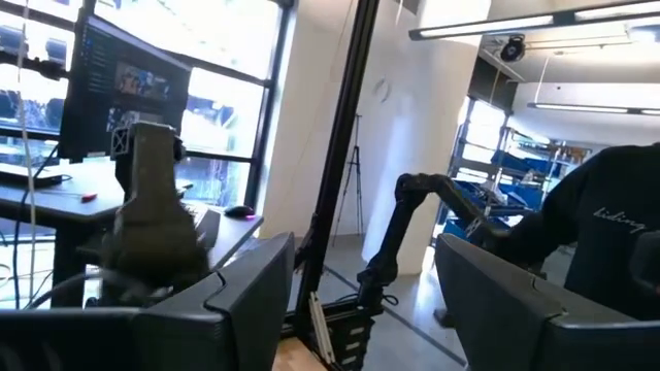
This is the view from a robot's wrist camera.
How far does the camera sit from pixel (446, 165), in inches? Roughly 139.2 inches from the viewpoint.
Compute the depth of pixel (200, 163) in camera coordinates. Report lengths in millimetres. Somewhere near 3380 millimetres.
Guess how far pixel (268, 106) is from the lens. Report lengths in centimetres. About 365.0 centimetres.
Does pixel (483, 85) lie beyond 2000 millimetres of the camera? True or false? true
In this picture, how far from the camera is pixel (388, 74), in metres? It's about 3.472 metres away.
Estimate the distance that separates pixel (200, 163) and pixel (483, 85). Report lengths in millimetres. Just about 3857 millimetres.
